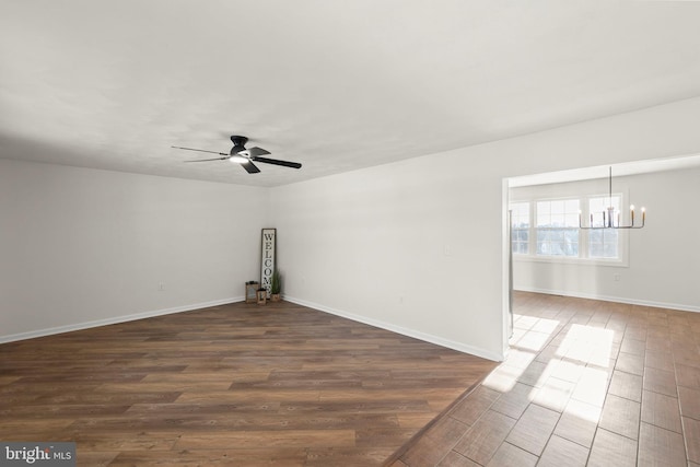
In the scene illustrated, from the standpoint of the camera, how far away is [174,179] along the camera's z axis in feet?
17.1

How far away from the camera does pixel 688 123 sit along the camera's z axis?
86.2 inches

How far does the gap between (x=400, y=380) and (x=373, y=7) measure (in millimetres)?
2984

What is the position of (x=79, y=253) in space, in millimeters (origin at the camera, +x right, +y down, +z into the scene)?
(-4209, 306, 4375)

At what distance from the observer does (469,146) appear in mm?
3412

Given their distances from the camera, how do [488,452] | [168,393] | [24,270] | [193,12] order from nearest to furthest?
[193,12] → [488,452] → [168,393] → [24,270]

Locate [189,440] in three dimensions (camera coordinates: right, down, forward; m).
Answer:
(-1.15, 1.48, 2.02)

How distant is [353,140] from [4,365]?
15.2ft

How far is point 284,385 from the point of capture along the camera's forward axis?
274cm

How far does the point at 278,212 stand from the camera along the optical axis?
20.7 feet

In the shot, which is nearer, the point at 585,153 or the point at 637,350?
the point at 585,153

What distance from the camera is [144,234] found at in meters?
4.94

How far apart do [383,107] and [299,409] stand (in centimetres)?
263

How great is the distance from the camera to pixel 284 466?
5.88ft

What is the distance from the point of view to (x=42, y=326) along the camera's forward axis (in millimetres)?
4070

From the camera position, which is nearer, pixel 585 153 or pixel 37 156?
pixel 585 153

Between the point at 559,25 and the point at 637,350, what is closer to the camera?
the point at 559,25

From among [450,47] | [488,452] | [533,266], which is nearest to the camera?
[450,47]

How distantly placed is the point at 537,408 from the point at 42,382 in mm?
4647

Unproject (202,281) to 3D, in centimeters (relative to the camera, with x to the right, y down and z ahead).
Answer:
(-291, 95, 557)

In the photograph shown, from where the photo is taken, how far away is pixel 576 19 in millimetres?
1346

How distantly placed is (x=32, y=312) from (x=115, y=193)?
2.01m

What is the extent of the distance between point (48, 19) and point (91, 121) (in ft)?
5.20
